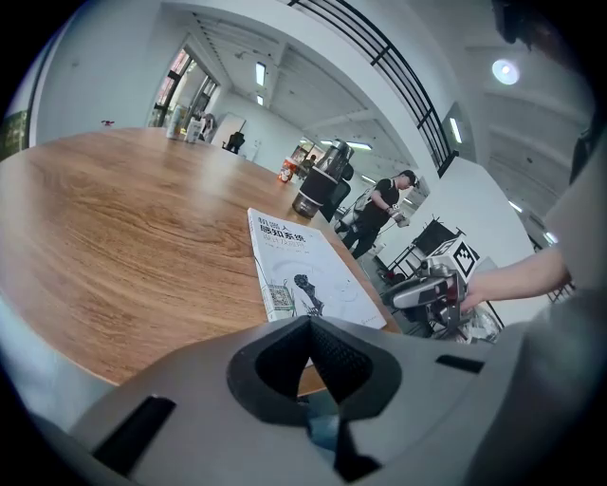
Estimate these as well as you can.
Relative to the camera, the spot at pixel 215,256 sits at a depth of 15.0 cm.
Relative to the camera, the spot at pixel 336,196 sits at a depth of 163.0 cm.
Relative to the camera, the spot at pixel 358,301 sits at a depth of 22.3 cm.
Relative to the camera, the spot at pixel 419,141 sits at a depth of 202.0 cm.
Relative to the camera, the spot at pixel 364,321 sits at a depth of 19.0 cm.
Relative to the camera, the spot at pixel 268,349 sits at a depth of 6.1 cm.
